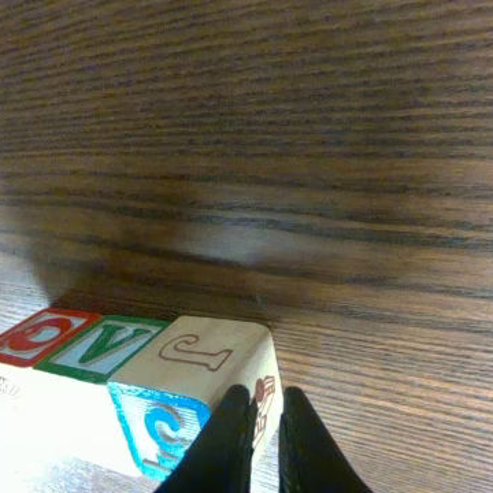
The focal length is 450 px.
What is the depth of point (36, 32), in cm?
11.3
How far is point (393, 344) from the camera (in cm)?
10.2
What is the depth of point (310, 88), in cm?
8.8
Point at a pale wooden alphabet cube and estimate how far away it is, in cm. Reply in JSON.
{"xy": [210, 354], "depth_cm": 10.8}
